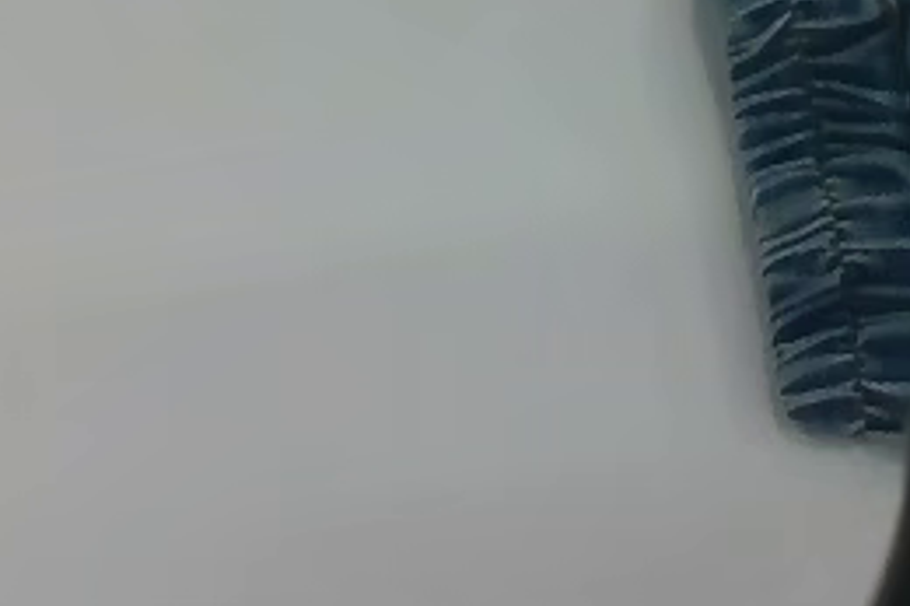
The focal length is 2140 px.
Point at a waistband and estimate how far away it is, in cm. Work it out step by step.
Location: (817, 92)
Opposite edges: (722, 36), (894, 3)
Span in the image = sqrt((894 - 722)^2 + (36 - 3)^2) = 175 px
Real span: about 4.3 cm
Depth = focal length * real span / span in the image = 2140 * 4.3 / 175 = 52.6 cm
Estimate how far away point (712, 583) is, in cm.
45.5
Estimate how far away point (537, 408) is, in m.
0.48
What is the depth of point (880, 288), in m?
0.48
